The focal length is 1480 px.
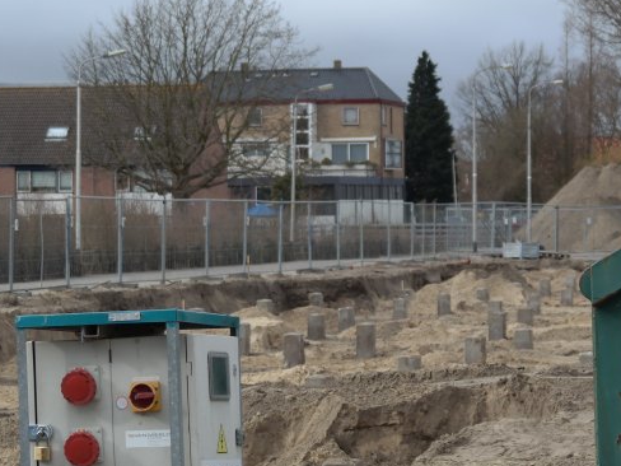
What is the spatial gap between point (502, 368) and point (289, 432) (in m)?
5.11

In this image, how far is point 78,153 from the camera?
41531 mm

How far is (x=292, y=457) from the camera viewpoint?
44.0 ft

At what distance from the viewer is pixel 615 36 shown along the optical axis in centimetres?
5932

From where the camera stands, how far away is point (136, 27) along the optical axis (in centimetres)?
5093

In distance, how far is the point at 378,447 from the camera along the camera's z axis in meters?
14.5

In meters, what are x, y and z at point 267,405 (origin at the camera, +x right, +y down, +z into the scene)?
(-0.43, 1.75, 14.96)

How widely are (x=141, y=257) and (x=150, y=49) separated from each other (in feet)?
65.5

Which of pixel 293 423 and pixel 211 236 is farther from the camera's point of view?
pixel 211 236

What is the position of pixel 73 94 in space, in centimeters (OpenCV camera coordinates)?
(-1012, -589, 6277)

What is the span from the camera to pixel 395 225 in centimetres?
4999

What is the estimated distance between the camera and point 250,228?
37970 mm

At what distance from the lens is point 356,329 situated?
22.3m

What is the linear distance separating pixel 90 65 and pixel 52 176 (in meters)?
13.9

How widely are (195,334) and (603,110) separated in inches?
2953

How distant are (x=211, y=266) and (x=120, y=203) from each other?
14.4 ft

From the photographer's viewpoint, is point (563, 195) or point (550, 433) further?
point (563, 195)

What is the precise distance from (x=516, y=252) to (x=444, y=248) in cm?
465

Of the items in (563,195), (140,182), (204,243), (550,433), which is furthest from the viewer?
(563,195)

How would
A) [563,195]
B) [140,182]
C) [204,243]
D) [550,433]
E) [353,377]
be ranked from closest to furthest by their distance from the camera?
[550,433] < [353,377] < [204,243] < [140,182] < [563,195]

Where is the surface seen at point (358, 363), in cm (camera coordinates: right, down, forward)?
(70, 191, 2166)

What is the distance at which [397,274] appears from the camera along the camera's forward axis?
41.8 m

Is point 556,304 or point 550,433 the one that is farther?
point 556,304
